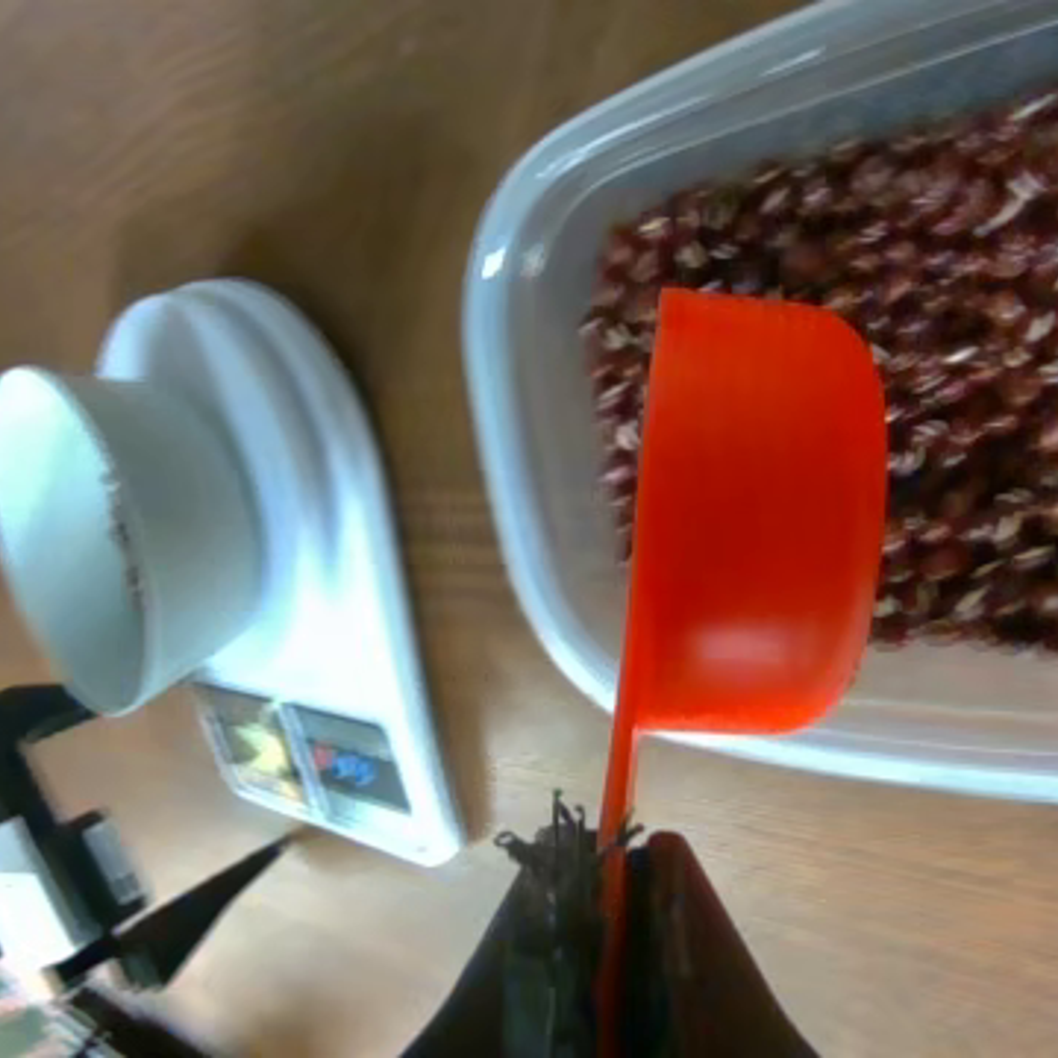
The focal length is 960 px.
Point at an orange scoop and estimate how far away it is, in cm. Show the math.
Pixel: (759, 530)
Edges: (634, 565), (874, 591)
Size in pixels = sqrt((874 - 634)**2 + (591 - 565)**2) = 241 px
Real size ~ 2.6 cm
Distance = focal length * real size / size in pixels = 960 * 2.6 / 241 = 10.4 cm
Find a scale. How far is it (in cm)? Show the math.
Pixel: (315, 692)
Edges: (200, 284), (367, 841)
Size in pixels = sqrt((367 - 200)**2 + (841 - 284)**2) = 581 px
Real size ~ 22.1 cm
Distance = focal length * real size / size in pixels = 960 * 22.1 / 581 = 36.5 cm
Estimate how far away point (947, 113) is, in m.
0.154
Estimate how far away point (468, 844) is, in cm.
36.4
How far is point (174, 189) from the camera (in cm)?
38.6
